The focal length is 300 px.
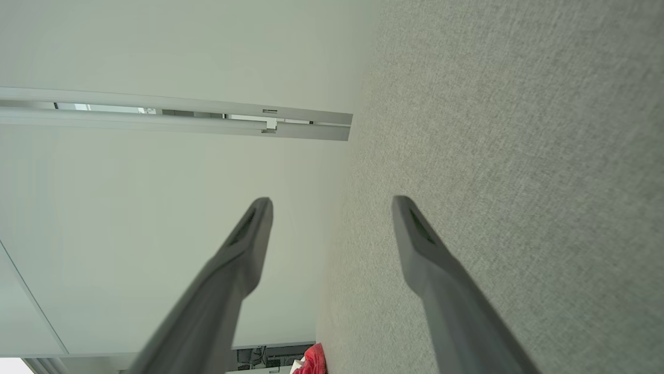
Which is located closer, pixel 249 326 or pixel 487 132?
pixel 487 132

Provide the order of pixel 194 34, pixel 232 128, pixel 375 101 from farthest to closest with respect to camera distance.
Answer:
pixel 232 128 → pixel 194 34 → pixel 375 101

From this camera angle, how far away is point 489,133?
16.8 centimetres

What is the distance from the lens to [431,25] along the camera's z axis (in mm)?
225

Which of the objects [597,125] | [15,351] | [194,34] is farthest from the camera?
[15,351]

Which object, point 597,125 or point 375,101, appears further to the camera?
point 375,101

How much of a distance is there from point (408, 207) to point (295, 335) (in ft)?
4.420

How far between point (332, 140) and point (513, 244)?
0.676 meters

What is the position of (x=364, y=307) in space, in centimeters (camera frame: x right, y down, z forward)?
(3.7, 13.9, 34.5)

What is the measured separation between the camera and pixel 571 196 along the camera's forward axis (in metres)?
0.127

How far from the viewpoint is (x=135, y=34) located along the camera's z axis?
0.593 m

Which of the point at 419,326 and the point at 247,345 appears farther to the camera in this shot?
the point at 247,345

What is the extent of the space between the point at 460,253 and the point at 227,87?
0.656 meters

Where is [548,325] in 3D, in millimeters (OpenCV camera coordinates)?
(99, 63, 138)

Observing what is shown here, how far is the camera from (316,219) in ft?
3.099

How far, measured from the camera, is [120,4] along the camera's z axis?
56.1 centimetres

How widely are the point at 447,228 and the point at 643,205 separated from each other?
0.105 m

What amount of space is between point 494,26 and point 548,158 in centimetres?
8.2

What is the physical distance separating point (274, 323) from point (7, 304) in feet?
3.000

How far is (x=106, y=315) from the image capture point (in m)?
0.992

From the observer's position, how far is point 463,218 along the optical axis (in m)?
0.187

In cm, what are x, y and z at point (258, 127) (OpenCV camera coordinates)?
(-18.8, -15.2, 75.1)

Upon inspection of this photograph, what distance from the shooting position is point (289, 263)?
1033 millimetres
